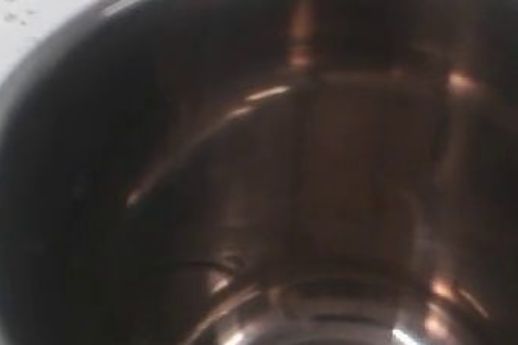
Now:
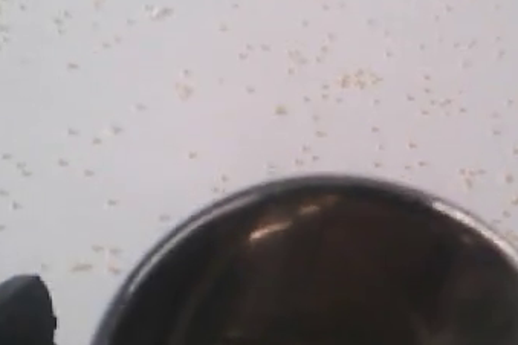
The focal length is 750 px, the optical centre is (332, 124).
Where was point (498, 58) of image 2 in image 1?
out of view
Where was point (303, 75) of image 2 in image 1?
out of view
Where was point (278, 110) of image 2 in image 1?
hidden
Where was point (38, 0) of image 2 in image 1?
out of view
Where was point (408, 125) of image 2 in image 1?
out of view
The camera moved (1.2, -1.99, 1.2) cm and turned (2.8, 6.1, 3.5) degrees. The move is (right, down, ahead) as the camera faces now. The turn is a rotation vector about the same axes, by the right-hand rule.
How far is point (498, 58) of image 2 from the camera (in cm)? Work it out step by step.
Match in image 1: out of view, so can't triangulate
Estimated depth ≈ 26.4 cm
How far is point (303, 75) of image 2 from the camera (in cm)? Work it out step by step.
Match in image 1: out of view, so can't triangulate
Estimated depth ≈ 24.4 cm
